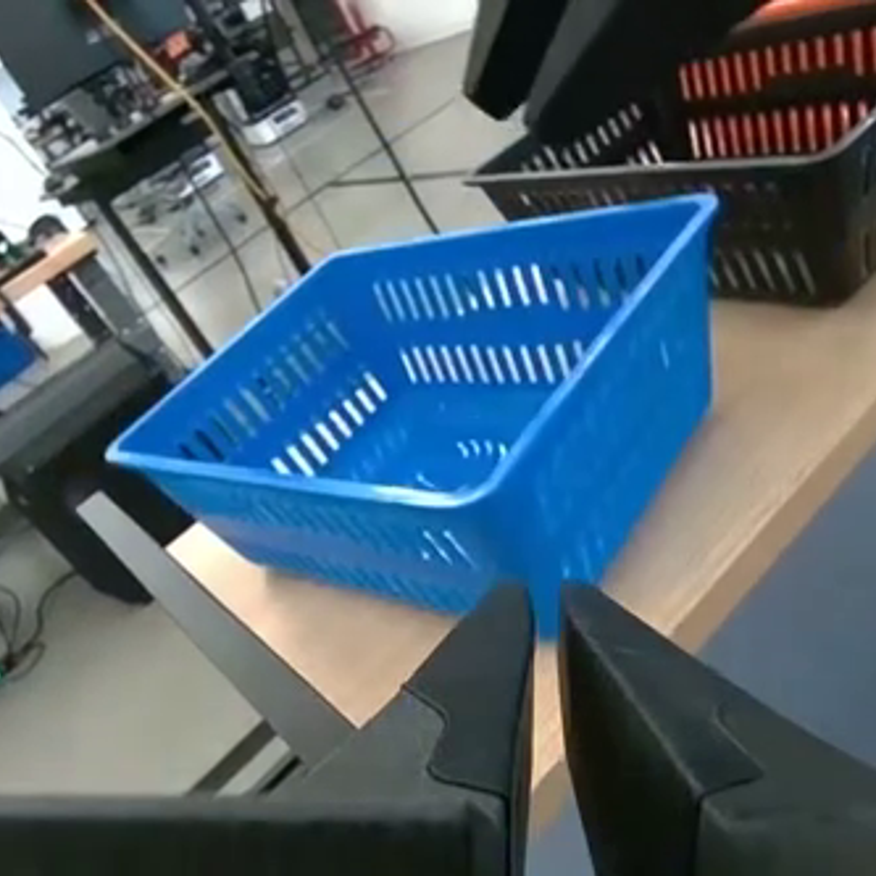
Input: Test item: indicate whether the black basket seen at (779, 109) is located left or right of the gripper.
Output: Going by the photo, right.
Input: how far do the fingers have to go forward to get to the black basket
[centimeters]
Output: Something like 25.6cm.
Input: by how far is the black basket above or below the gripper axis in the wrist cam image
[centimeters]
Output: Around 7.9cm up, I think.
